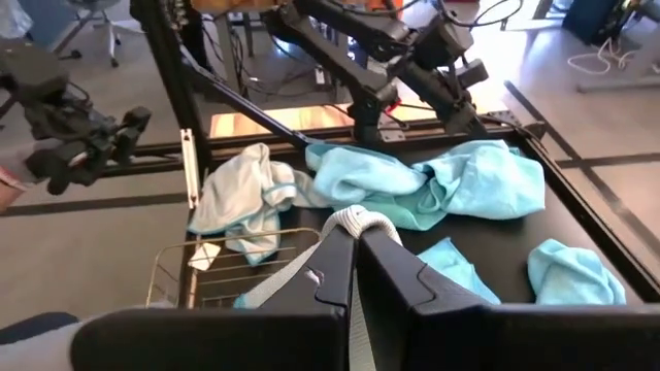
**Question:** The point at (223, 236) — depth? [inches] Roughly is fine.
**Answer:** In camera coordinates, the point at (223, 236) has a depth of 23 in.

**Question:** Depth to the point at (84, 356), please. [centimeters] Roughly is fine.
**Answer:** The camera sees the point at (84, 356) at a depth of 3 cm.

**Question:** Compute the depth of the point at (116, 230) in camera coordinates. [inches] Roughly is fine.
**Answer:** The point at (116, 230) sits 63 in from the camera.

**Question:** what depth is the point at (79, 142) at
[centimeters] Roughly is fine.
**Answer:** The point at (79, 142) lies at roughly 50 cm from the camera.

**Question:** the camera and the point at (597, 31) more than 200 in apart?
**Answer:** No

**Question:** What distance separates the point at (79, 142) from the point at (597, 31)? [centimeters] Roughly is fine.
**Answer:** A string stretched from the point at (79, 142) to the point at (597, 31) would measure 385 cm.

